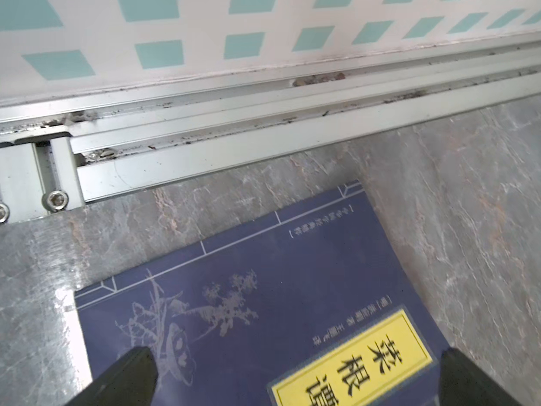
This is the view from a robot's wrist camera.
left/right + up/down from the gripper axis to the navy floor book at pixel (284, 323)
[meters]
left by 0.004 m; down by 0.048 m
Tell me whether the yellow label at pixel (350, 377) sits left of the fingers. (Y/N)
N
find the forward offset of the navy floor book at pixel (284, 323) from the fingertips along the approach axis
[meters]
0.060 m
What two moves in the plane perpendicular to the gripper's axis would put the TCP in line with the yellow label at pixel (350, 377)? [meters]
right by 0.034 m; down by 0.071 m
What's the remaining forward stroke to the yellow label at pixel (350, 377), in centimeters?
4.4 cm
